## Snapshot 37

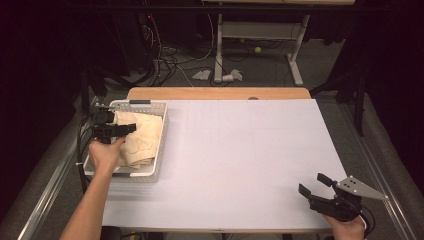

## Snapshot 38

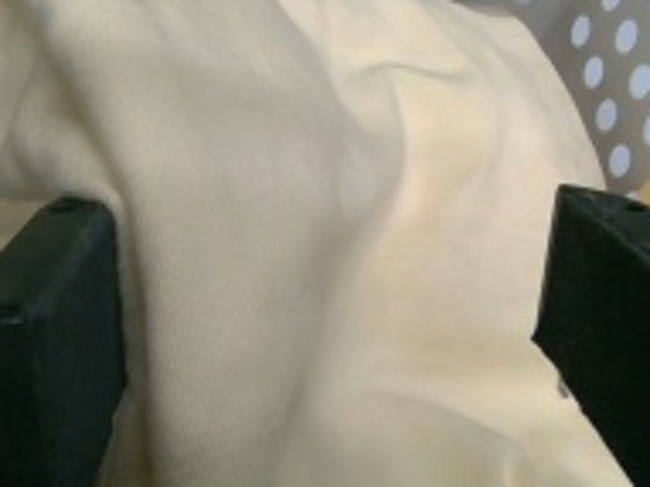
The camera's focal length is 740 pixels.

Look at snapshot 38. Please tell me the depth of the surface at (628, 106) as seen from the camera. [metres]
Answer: 0.207
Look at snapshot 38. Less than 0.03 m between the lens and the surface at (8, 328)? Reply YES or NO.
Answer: NO.
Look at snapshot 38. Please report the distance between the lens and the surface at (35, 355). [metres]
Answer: 0.073
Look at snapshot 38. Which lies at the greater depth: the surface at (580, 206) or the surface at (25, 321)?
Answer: surface at (580, 206)
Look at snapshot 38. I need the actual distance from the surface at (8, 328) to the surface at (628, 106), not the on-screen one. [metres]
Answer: 0.183
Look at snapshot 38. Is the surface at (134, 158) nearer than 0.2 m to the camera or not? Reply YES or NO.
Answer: YES.
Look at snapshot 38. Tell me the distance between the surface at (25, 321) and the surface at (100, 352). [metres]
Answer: 0.020
